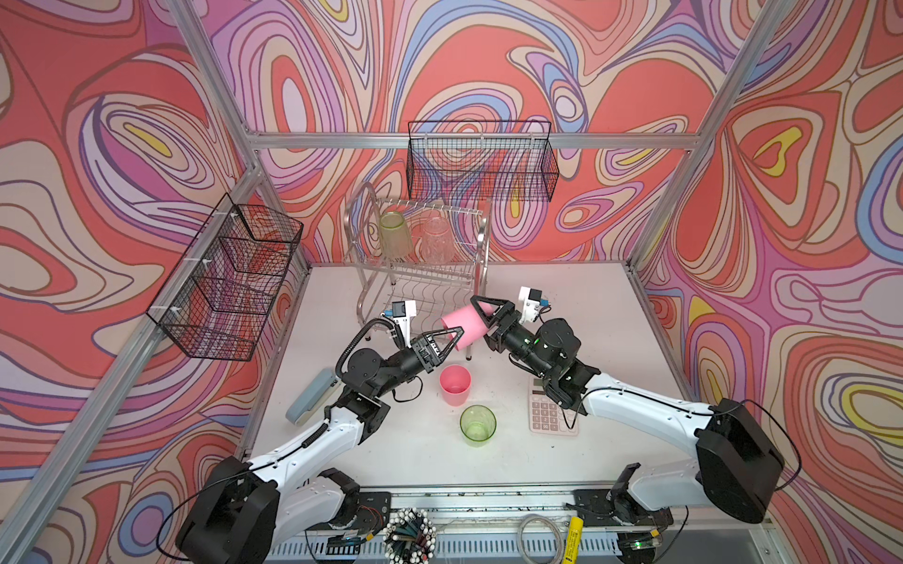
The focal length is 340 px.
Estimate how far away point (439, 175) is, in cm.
103.5
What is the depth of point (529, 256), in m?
1.27
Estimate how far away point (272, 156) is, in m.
0.97
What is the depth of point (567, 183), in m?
1.06
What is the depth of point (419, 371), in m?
0.66
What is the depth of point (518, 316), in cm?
66.9
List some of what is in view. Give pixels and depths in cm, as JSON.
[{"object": "clear pink cup", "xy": [436, 236], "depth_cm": 81.2}]
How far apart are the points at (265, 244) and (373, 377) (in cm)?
69.4
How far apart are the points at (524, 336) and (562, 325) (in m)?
0.09
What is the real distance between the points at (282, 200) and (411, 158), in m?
0.44
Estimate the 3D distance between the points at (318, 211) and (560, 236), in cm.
81.8
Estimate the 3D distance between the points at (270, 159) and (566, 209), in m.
0.90
